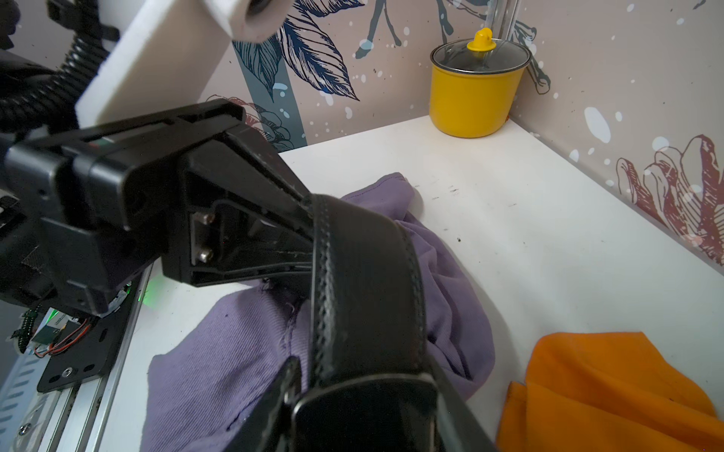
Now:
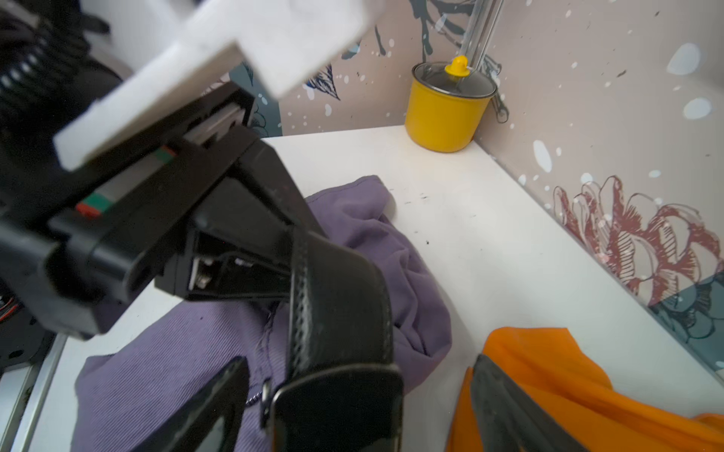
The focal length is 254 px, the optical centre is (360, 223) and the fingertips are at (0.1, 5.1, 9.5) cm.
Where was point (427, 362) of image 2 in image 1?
[468, 386]
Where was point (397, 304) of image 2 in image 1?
[430, 314]
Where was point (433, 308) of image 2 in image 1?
[470, 317]
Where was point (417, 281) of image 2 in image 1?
[450, 286]
